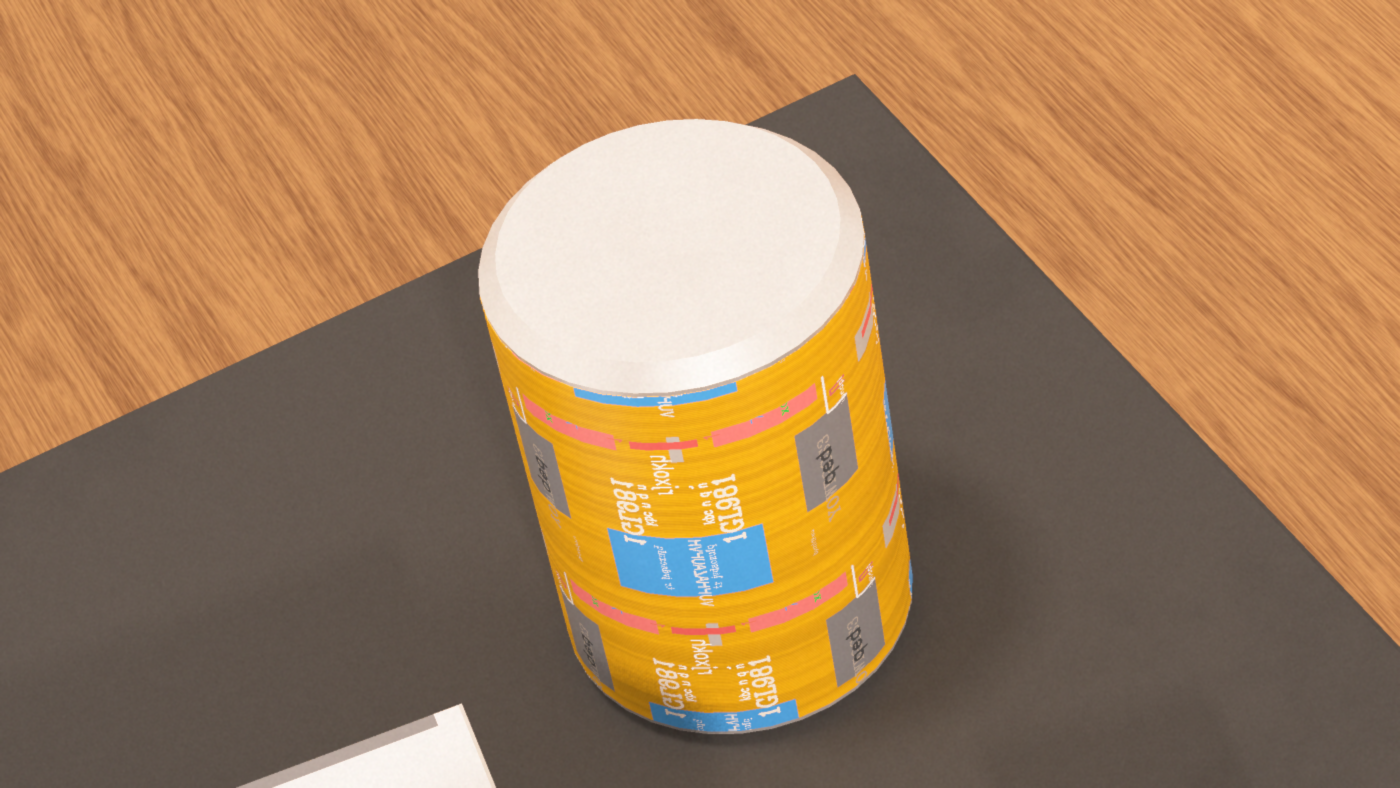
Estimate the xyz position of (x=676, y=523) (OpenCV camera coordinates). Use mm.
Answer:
(-4, 25, 615)

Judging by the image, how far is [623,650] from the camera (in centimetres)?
65.3

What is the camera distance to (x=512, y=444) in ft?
2.404

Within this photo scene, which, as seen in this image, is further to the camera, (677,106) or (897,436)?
(677,106)

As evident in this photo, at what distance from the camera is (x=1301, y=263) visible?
204.3 centimetres

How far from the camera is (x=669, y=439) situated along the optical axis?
0.598 m

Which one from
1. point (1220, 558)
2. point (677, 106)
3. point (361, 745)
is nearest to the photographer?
point (361, 745)

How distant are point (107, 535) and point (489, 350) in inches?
3.84

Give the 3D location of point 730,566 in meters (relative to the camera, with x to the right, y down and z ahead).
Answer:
(0.006, 0.033, 0.624)

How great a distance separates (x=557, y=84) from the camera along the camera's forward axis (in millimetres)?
2263

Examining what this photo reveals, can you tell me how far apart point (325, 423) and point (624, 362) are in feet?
0.564

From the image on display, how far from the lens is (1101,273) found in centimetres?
206.1

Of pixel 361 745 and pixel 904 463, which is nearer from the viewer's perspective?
pixel 361 745

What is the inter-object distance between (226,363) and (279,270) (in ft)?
0.288

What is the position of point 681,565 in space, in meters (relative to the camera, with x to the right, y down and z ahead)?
(-0.004, 0.033, 0.624)

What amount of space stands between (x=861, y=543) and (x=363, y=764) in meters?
0.107

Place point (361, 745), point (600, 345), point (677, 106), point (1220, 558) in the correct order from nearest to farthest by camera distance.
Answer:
1. point (600, 345)
2. point (361, 745)
3. point (1220, 558)
4. point (677, 106)

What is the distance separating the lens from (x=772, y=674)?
0.650m

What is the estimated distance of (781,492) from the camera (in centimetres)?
61.5

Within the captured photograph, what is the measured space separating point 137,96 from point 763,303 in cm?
178.2

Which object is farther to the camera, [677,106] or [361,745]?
[677,106]

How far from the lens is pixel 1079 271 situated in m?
2.065

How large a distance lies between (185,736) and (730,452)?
156 mm
